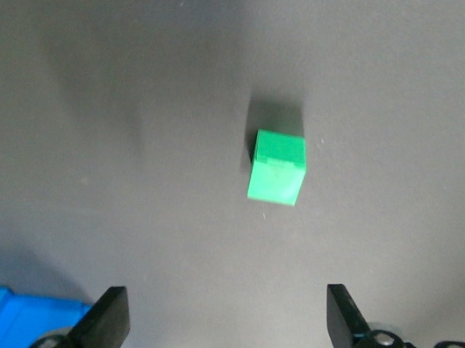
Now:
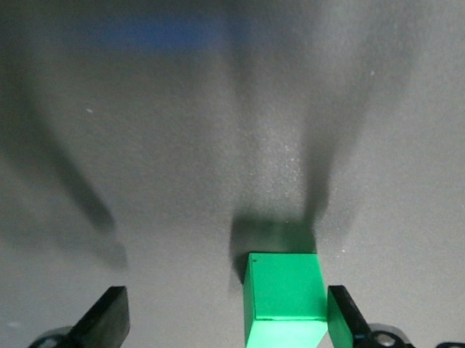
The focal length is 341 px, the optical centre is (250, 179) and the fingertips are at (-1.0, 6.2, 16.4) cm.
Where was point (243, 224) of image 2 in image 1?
[256, 105]
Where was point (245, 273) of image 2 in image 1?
[254, 147]
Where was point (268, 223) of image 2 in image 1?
[273, 107]
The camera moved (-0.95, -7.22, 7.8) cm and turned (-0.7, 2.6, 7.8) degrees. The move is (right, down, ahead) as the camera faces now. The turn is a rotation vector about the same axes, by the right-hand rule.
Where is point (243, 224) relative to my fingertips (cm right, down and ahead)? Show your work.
Match in image 1: (256, 105)
Lens distortion: small
Corrected for the turn = (256, 105) rotated by (0.7, -2.6, -7.8) degrees = (230, 101)
Parallax in y = 101 - 224 = -123 px
Pixels from centre = 101 - 179 = -78 px
Depth = (focal length × move down - pixels from centre × move ahead) / parallax = (341 × (-7.22) - (-78) × 7.8) / (-123) = (-2462.02 - (-608.4)) / (-123) = -1853.62 / (-123) = 15.1 cm
Right of the camera = (x - centre x) × depth / focal length = (243 - 250) × 15.1 / 341 = -0.3 cm
Down from the camera = (y - centre y) × depth / focal length = (224 - 179) × 15.1 / 341 = 2.0 cm
From the fingertips = (right, down, depth) - fingertips = (-0.3, 2.0, 15.1) - (-1.0, 6.2, 16.4) = (0.7, -4.2, -1.3) cm
Would closing now pinch that exact spot? no
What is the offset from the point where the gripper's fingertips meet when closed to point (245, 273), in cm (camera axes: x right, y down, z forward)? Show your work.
Match in image 1: (254, 147)
Lens distortion: small
Corrected for the turn = (254, 147) rotated by (0.7, -2.6, -7.8) degrees = (234, 144)
Parallax in y = 144 - 273 = -129 px
Pixels from centre = 144 - 179 = -35 px
Depth = (focal length × move down - pixels from centre × move ahead) / parallax = (341 × (-7.22) - (-35) × 7.8) / (-129) = (-2462.02 - (-273)) / (-129) = -2189.02 / (-129) = 17.0 cm
Right of the camera = (x - centre x) × depth / focal length = (245 - 250) × 17.0 / 341 = -0.2 cm
Down from the camera = (y - centre y) × depth / focal length = (273 - 179) × 17.0 / 341 = 4.7 cm
From the fingertips = (right, down, depth) - fingertips = (-0.2, 4.7, 17.0) - (-1.0, 6.2, 16.4) = (0.8, -1.5, 0.6) cm
Would closing now pinch that exact spot? maybe
